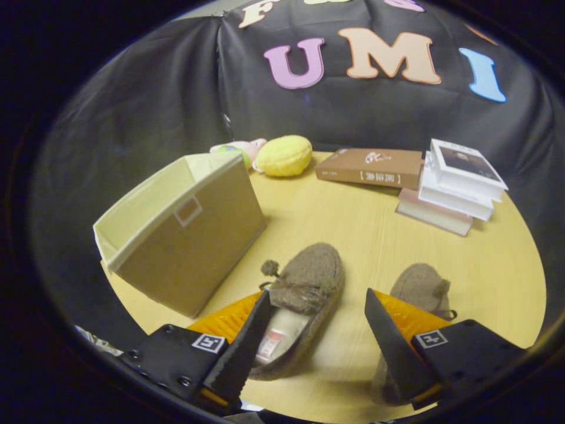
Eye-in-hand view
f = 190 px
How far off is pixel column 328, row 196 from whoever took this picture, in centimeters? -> 45.1
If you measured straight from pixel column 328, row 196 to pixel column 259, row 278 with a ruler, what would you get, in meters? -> 0.270
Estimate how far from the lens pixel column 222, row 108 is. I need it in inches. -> 35.6
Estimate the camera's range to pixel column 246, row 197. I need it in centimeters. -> 34.5
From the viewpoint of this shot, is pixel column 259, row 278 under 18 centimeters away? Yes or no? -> no
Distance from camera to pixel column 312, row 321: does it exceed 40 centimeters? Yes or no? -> no
